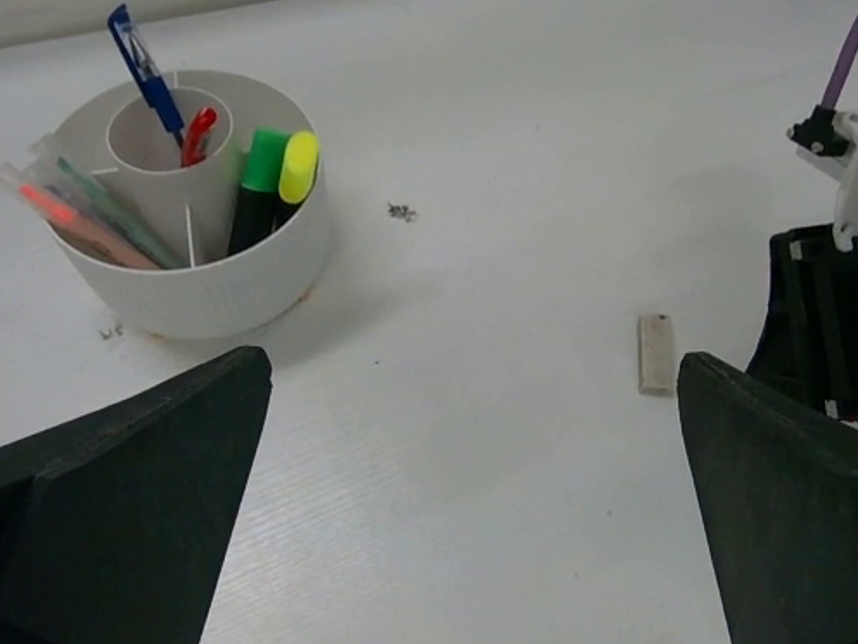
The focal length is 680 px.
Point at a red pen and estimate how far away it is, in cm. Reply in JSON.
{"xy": [198, 134], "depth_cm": 36.1}
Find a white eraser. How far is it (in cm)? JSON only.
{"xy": [653, 354], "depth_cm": 42.8}
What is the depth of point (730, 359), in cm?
44.4
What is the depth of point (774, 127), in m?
0.571
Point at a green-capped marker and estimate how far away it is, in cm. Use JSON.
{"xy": [262, 165], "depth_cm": 35.6}
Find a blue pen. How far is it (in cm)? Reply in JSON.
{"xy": [144, 68], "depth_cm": 34.4}
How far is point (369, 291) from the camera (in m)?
0.442
